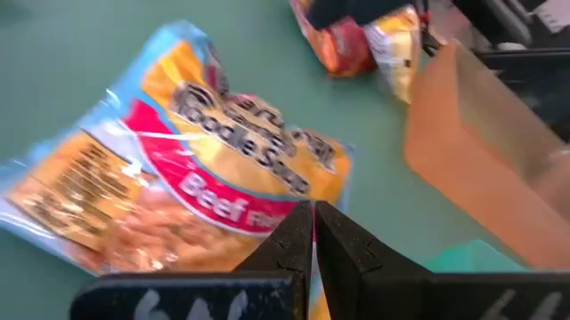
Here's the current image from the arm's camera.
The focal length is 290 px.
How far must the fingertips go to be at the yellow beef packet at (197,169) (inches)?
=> The fingertips are 2.0 in from the yellow beef packet at (197,169).
